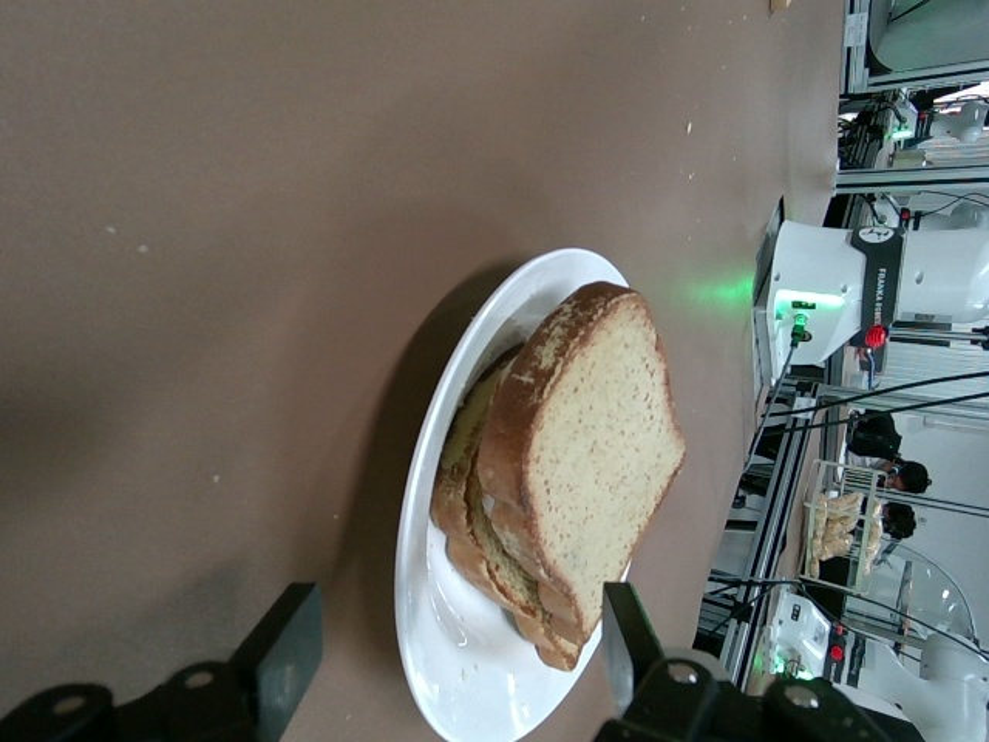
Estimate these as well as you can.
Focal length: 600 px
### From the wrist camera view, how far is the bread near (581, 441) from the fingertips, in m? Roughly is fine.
0.08 m

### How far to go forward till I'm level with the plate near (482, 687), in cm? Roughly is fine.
9 cm

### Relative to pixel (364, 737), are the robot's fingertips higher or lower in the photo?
higher

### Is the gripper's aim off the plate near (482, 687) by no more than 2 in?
no

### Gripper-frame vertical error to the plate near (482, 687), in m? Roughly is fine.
down 0.08 m

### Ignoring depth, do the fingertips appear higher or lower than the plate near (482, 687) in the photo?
higher

